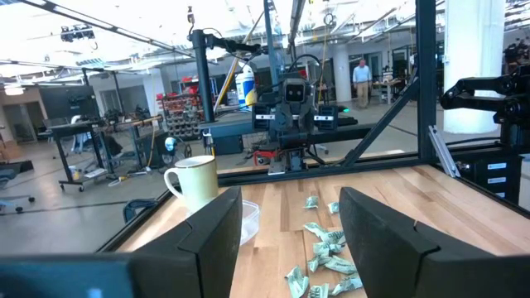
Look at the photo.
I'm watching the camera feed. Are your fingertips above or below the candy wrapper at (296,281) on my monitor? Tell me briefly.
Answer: The fingertips appear above the candy wrapper at (296,281) in the picture.
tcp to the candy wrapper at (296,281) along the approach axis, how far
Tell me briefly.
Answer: 13.8 cm more.
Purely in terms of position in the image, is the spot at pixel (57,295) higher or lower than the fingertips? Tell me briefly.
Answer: The spot at pixel (57,295) is lower in the image.
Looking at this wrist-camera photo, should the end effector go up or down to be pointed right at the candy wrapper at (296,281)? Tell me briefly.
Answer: Down, in the image.
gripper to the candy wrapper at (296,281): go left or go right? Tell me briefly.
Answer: Right, no doubt.
